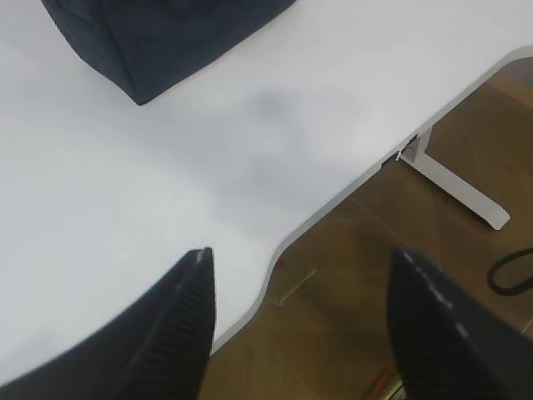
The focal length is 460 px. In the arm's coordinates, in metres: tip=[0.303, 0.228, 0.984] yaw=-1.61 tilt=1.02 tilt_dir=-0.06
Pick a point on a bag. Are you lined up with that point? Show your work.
Bag: pixel (148, 17)
Going straight down, the gripper lands at: (291, 399)
Offset right in the image ~ -0.105 m
Offset up in the image ~ 0.230 m
Image right, in the arm's axes = (cos(yaw), sin(yaw)) = (cos(-1.61), sin(-1.61)) = (-0.039, -0.999)
Image up, in the arm's axes = (-sin(yaw), cos(yaw)) = (0.999, -0.039)
Move = offset right * image right + offset up * image up = -0.105 * (-0.039, -0.999) + 0.230 * (0.999, -0.039) = (0.234, 0.096) m
Goal = tip + move = (0.303, 0.228) + (0.234, 0.096) = (0.537, 0.324) m
Distance to move = sqrt(0.234**2 + 0.096**2) = 0.253 m
Lined up (within 0.02 m)? 0.253 >= 0.02, so no
